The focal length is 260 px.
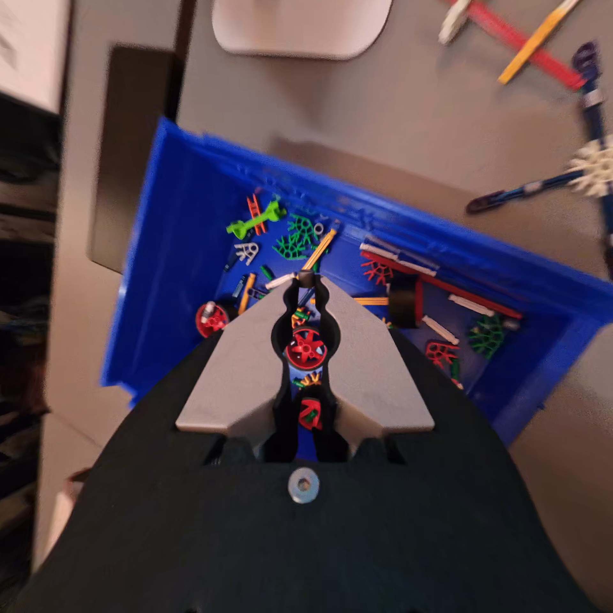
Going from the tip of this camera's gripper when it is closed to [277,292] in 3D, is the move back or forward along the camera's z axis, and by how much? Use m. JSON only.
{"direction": "back", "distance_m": 0.035}

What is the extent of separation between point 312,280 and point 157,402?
92mm

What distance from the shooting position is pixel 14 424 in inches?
66.53

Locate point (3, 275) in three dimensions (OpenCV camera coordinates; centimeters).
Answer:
(-154.9, -16.1, 131.7)

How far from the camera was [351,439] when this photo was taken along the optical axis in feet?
0.233

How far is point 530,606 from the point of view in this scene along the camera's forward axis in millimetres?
36

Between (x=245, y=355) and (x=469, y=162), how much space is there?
228 mm

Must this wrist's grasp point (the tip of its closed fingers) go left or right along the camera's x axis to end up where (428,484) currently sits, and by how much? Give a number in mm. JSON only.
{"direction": "right", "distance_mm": 23}

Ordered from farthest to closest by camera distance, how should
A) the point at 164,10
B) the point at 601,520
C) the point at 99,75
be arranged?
1. the point at 99,75
2. the point at 164,10
3. the point at 601,520

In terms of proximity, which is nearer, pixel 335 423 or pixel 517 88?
pixel 335 423

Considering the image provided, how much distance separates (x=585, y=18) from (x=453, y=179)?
0.384 feet

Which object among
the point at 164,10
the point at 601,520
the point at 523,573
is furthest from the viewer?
the point at 164,10

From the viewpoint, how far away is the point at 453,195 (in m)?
0.207

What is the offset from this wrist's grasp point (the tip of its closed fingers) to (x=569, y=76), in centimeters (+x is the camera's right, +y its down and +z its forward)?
(17.1, -13.5, 1.6)

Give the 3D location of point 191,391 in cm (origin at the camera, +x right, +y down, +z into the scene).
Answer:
(-3.2, 2.4, 7.2)

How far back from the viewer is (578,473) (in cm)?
20.0

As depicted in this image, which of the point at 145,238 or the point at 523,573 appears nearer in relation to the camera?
the point at 523,573

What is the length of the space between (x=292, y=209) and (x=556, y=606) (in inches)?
9.61

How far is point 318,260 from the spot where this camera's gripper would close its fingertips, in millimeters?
98

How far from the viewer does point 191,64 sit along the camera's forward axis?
265mm

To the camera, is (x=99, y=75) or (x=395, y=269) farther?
(x=99, y=75)

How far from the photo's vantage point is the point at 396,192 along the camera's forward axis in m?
0.220

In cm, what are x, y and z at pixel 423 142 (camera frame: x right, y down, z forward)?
(9.5, -13.3, 20.9)

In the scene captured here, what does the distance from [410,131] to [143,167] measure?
29.2 cm

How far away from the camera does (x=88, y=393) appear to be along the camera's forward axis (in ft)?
1.266

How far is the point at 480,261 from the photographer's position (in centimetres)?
14.0

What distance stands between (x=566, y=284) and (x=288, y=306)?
12.9cm
